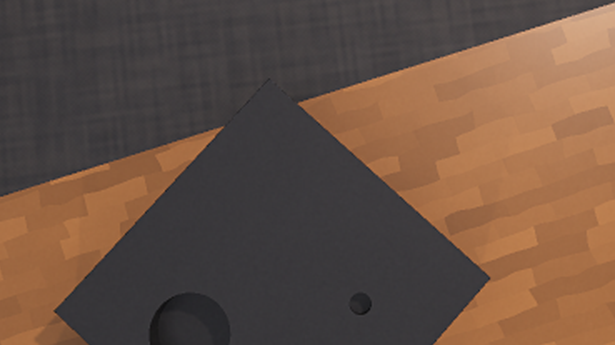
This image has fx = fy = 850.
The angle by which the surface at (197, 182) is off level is 0 deg.
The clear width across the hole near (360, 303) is 1.2 centimeters.
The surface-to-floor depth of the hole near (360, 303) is 1.0 centimeters.
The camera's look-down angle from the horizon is 86 deg.
